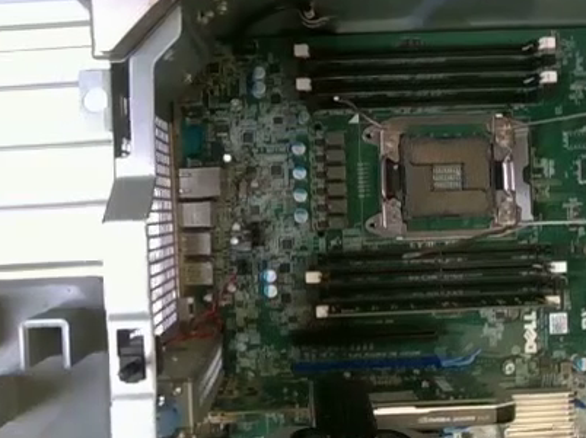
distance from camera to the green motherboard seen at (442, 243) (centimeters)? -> 35.8 centimeters
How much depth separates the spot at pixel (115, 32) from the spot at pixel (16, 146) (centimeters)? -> 16.4 centimeters
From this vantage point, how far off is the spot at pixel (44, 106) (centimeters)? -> 37.4 centimeters
